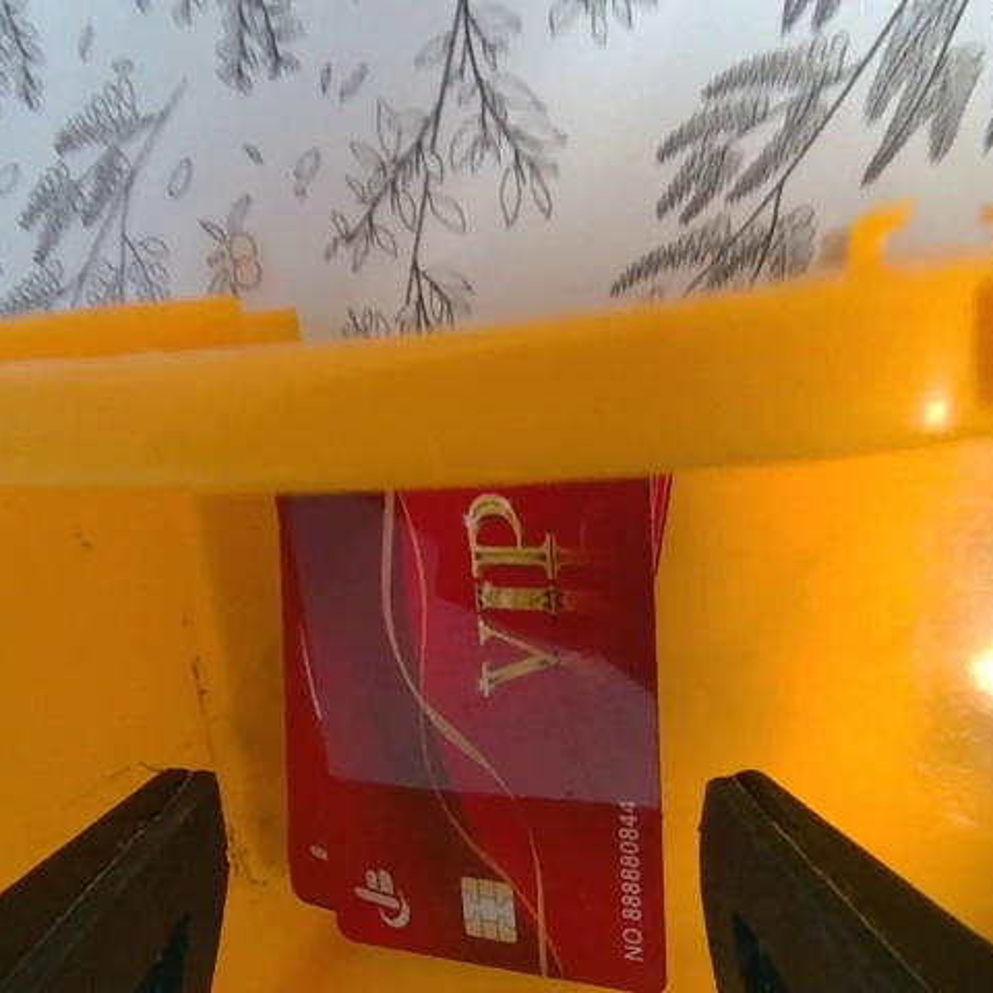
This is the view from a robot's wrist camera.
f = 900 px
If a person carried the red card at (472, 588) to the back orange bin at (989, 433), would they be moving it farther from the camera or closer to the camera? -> closer
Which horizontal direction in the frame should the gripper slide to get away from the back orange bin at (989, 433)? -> left
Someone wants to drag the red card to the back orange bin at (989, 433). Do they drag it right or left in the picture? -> right
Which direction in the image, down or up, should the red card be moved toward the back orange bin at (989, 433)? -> up
